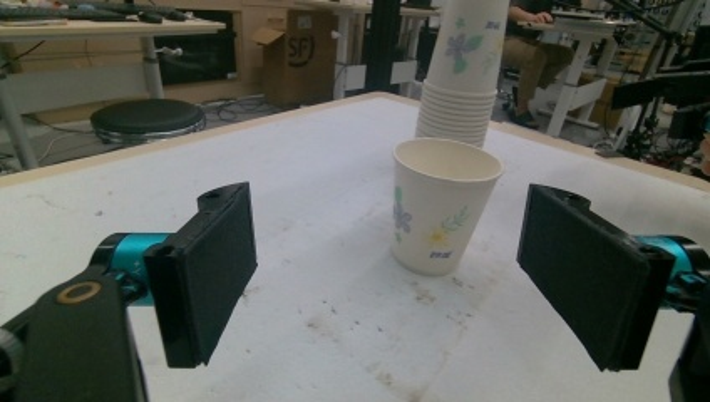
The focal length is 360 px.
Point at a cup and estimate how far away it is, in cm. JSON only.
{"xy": [447, 211], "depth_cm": 22.8}
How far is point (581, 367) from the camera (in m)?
0.205
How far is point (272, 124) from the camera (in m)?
0.508
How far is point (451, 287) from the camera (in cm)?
25.3
